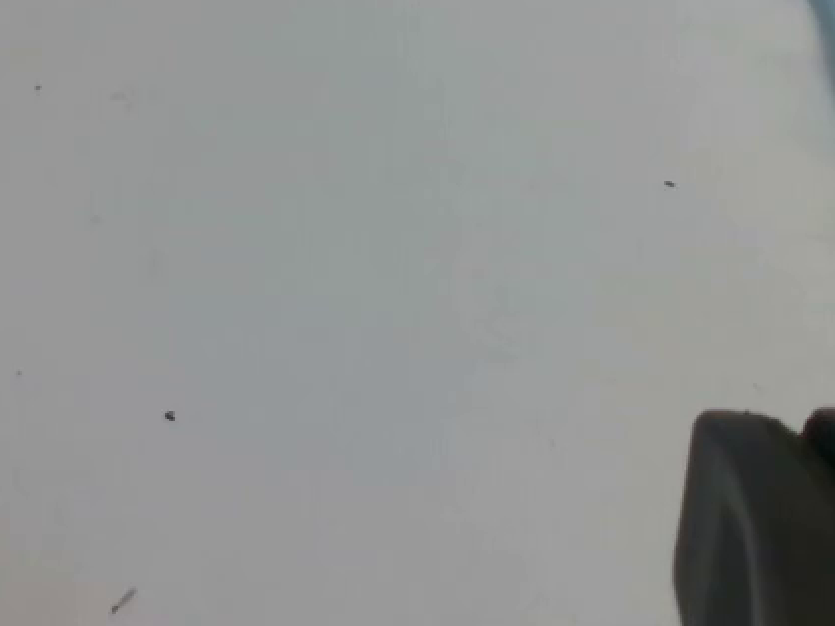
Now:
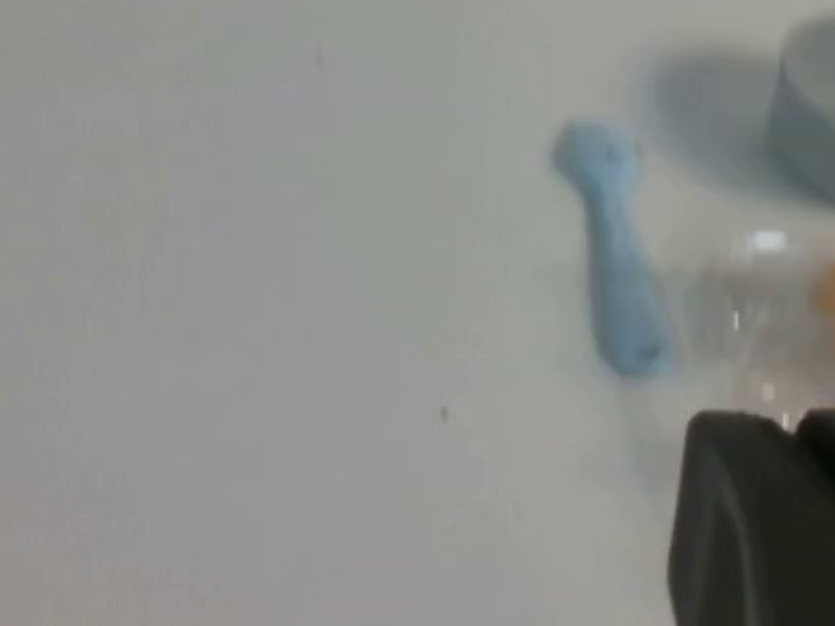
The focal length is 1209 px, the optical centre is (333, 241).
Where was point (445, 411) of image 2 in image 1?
[671, 184]
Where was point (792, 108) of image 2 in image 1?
out of view
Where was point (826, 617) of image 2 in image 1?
on the gripper
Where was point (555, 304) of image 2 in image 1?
[787, 84]
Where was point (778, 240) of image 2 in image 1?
out of view
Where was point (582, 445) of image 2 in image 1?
out of view
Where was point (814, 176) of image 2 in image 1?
out of view
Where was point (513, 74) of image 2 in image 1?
out of view
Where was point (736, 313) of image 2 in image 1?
out of view
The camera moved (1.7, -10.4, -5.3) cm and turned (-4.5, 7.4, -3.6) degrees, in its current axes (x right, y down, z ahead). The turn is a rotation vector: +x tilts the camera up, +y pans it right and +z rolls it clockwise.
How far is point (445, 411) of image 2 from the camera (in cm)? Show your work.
Same point in image 1: (671, 184)
Lens distortion: small
Corrected for the turn = (671, 184) rotated by (4.5, -7.4, 3.6) degrees = (515, 107)
Disparity in y = 107 − 411 = -304 px
Pixels from centre = 107 − 241 = -134 px
Depth = (focal length × move down − pixels from centre × move ahead) ÷ disparity = (1209 × (-10.4) − (-134) × (-5.3)) ÷ (-304) = (-12573.6 − 710.2) ÷ (-304) = -13283.8 ÷ (-304) = 43.7 cm
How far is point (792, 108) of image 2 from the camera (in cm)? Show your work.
Same point in image 1: out of view, so can't triangulate
Depth by eye ≈ 54.4 cm
